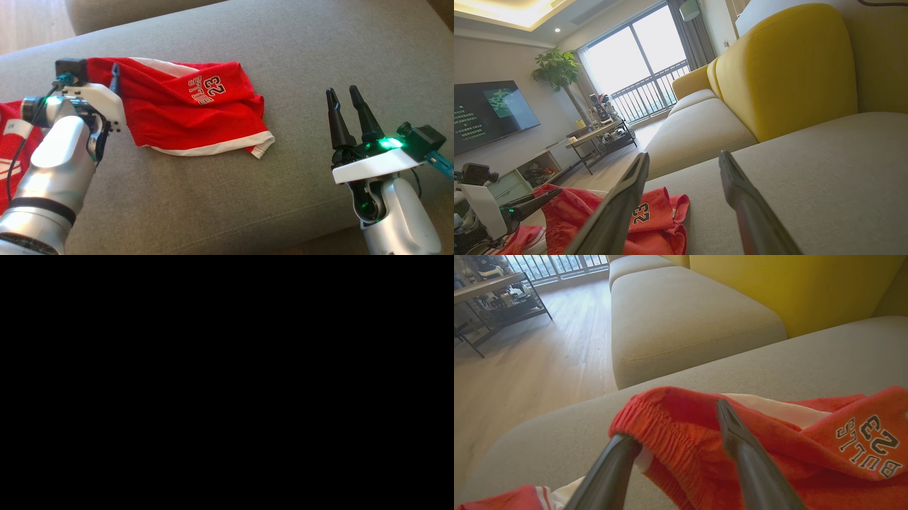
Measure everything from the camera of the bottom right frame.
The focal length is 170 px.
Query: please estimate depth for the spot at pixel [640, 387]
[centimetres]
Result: 33.9 cm
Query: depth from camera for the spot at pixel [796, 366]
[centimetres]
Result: 30.6 cm
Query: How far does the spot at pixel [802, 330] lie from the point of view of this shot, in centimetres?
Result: 55.9 cm
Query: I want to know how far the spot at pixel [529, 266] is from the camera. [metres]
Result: 2.678 m
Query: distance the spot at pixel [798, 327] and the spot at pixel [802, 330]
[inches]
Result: 0.7 in
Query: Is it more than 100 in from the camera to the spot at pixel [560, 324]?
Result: no
